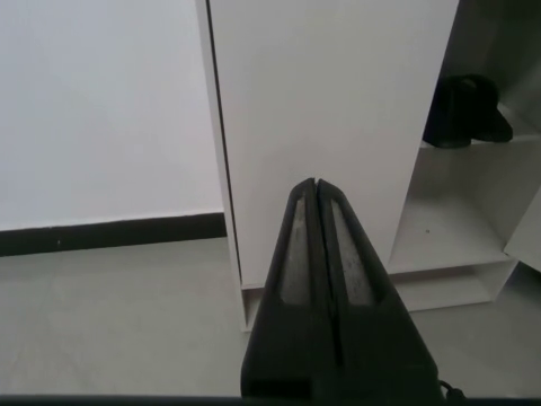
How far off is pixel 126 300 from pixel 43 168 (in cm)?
31.7

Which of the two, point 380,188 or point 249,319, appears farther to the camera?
point 249,319

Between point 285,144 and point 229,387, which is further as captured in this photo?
point 229,387

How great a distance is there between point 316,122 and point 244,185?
0.120 metres

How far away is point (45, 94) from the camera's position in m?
0.674

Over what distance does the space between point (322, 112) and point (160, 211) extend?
0.544 m

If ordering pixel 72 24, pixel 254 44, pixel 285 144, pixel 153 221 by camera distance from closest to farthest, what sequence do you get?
pixel 254 44 → pixel 285 144 → pixel 72 24 → pixel 153 221

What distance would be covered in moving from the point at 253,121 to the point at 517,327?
69.7 centimetres

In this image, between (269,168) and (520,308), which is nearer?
(269,168)

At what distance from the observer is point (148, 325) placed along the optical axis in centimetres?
75.1

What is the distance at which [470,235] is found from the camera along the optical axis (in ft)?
2.333

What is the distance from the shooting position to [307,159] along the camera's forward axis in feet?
1.521

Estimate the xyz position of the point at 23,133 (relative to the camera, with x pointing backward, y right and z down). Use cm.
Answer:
(-71.5, -46.6, -13.1)

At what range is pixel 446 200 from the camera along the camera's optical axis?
2.576ft

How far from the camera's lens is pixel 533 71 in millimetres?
594

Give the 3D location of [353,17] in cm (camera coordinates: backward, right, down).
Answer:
(-36.4, 8.2, -18.4)

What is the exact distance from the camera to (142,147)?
75.4 cm

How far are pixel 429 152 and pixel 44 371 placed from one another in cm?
90.5

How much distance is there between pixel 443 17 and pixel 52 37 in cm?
59.4

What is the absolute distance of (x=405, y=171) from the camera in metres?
0.500

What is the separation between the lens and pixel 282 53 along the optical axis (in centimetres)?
37.6

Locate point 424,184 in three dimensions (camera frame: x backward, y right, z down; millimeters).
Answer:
(-818, 347, -42)

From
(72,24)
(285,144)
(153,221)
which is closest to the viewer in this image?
(285,144)
